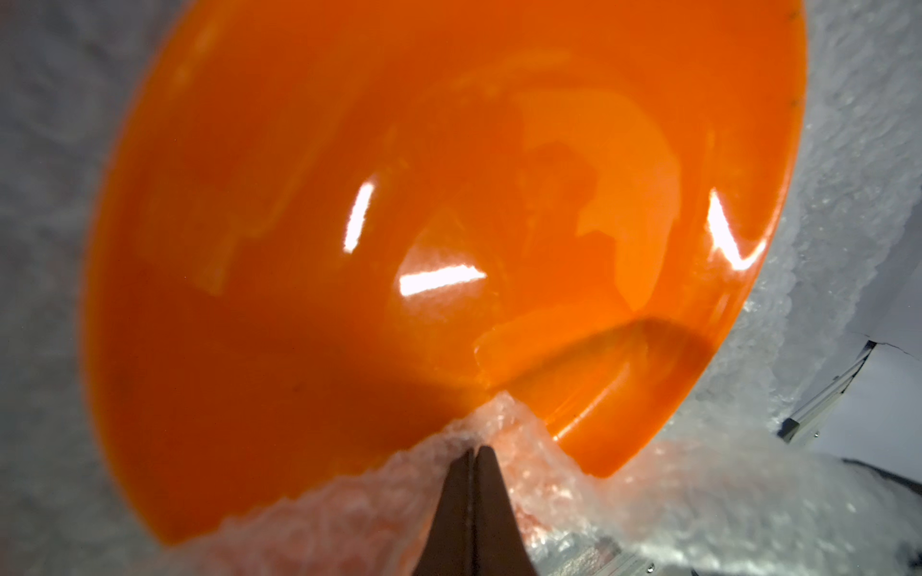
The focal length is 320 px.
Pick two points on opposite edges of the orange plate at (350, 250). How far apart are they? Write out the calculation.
Actual size ≈ 17.5 cm
Edges: (88, 270), (758, 270)
Apparent size = 758 − 88 = 670 px
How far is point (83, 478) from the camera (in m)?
0.055
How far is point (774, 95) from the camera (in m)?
0.088
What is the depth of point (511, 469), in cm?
10.0
